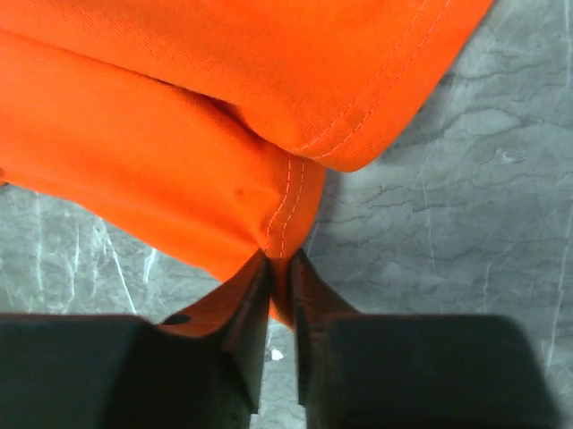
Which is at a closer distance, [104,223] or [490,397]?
[490,397]

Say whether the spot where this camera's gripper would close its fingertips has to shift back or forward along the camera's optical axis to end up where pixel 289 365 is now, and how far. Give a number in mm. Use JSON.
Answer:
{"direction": "forward", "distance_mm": 30}

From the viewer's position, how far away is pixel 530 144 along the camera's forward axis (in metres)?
0.108

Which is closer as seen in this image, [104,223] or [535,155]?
[535,155]

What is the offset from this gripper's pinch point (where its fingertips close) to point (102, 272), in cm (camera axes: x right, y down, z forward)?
(-10.7, 1.6, 5.5)

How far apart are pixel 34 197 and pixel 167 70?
14.7 cm

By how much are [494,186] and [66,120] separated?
16.9 centimetres

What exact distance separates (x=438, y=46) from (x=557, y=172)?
0.054m

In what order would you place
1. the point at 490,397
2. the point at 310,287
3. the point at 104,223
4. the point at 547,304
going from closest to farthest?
the point at 490,397 → the point at 310,287 → the point at 547,304 → the point at 104,223

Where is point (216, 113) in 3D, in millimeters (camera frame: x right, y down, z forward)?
(-28, -36, 126)

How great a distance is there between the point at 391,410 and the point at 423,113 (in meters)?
0.106

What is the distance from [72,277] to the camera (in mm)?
216

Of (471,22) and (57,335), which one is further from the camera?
(471,22)

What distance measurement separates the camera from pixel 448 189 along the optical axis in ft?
0.399

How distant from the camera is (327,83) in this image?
0.346 feet

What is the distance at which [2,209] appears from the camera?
21.6 cm

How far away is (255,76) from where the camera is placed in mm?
106

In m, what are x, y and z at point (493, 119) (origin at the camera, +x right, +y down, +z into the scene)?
(0.063, -0.029, 0.109)

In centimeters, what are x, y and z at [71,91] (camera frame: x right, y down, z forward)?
(-8.9, -4.8, 13.8)

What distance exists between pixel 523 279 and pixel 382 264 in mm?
49

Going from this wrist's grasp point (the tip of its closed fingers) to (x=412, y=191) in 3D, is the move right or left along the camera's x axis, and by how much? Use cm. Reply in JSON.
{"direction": "right", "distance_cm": 4.8}

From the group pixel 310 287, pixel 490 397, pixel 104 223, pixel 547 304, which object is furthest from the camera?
pixel 104 223

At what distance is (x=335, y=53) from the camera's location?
10.8 centimetres

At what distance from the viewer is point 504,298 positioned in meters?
0.129

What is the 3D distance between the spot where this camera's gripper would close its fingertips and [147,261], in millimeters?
83

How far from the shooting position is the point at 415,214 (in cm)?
12.9

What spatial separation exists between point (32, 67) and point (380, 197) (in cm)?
14.7
